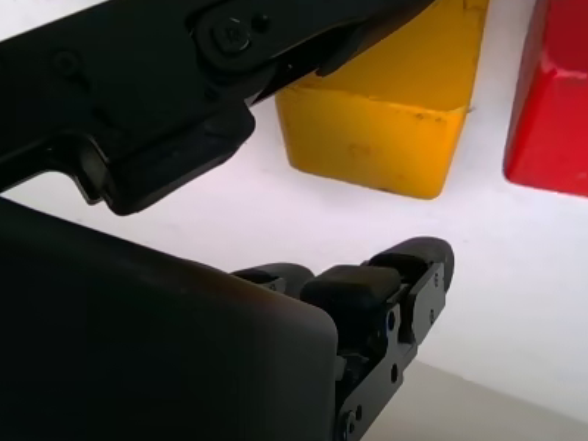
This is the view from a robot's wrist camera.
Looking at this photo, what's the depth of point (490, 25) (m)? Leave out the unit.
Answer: 0.162
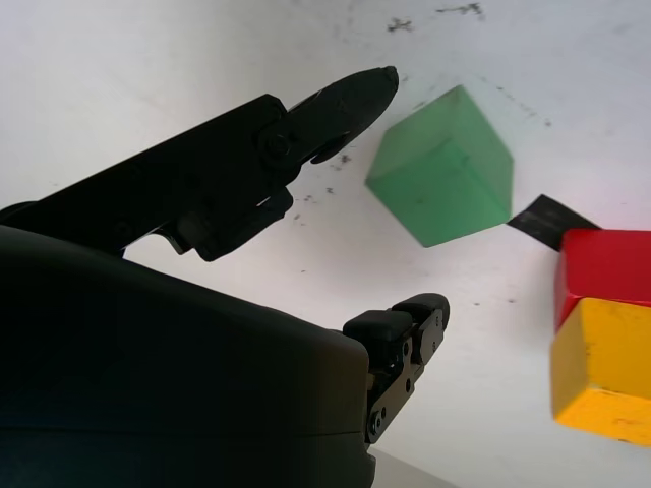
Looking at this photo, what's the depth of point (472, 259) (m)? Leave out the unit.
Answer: 0.269
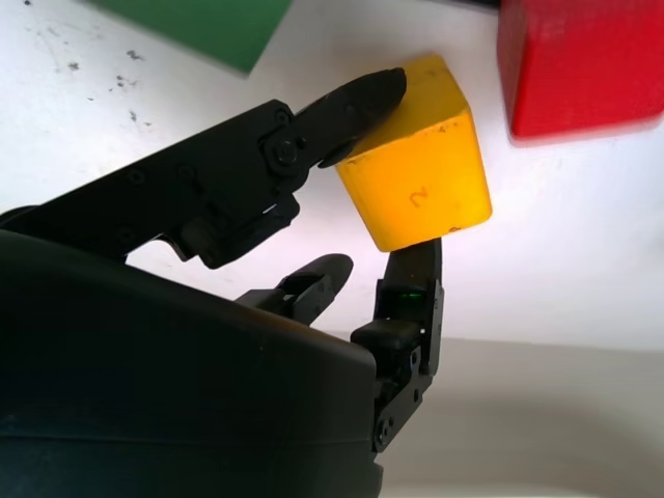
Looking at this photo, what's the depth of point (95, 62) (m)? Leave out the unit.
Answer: 0.173
